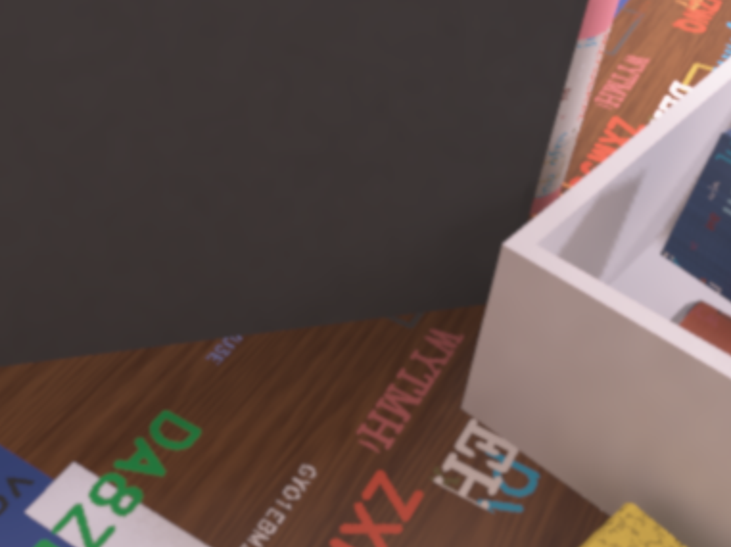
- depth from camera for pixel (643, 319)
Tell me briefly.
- Looks like 30.8 centimetres.
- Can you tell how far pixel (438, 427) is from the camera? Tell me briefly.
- Approximately 40.9 centimetres.
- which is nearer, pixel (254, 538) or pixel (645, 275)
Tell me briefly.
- Pixel (254, 538), it seems.
